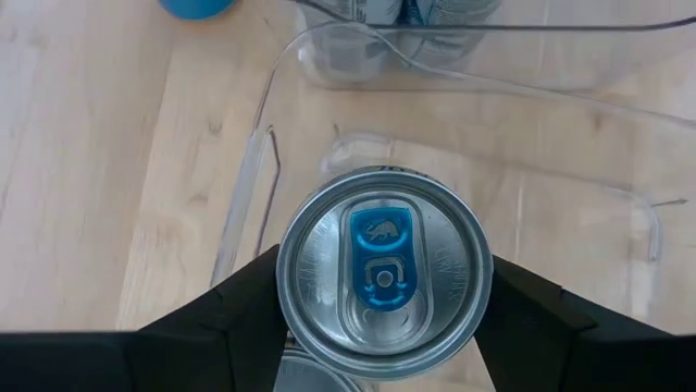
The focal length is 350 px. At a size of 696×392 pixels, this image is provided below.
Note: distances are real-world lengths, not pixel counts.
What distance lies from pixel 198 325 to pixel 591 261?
0.26 metres

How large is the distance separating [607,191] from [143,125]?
326 mm

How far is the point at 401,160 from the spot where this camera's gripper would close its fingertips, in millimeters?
143

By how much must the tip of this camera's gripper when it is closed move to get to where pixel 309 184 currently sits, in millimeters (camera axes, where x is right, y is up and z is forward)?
(-38, 29, 132)

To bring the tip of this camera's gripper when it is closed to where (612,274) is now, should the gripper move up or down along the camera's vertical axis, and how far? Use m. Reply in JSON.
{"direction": "down", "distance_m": 0.031}

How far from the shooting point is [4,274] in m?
0.23

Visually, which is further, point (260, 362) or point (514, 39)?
point (514, 39)

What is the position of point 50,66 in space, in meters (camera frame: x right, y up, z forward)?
(-0.217, 0.096, 0.252)

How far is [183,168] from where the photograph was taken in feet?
0.80

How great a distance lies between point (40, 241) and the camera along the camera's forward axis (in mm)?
237

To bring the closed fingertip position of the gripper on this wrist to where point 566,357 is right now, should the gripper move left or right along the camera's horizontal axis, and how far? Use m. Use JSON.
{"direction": "right", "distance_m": 0.027}

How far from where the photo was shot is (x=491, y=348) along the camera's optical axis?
8.5 cm

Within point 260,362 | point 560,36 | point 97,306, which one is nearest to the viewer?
point 260,362

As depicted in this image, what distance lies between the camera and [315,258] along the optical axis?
0.08 m

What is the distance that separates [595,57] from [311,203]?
272 millimetres

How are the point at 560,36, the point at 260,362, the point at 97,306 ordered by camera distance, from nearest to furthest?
1. the point at 260,362
2. the point at 97,306
3. the point at 560,36

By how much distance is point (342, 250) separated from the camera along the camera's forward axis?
0.08 m

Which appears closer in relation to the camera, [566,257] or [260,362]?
[260,362]

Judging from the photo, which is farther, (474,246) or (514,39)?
(514,39)

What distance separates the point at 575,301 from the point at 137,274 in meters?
0.25

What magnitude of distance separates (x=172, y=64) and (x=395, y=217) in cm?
24.2

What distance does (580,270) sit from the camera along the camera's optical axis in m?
0.23

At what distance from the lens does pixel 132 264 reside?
0.23m

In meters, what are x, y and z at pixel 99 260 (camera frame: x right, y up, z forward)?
(-0.170, -0.042, 0.235)

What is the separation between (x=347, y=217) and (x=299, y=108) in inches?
7.18

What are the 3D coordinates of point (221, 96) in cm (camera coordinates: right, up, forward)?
(-9.2, 7.3, 24.9)

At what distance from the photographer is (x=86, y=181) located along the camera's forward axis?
0.794 feet
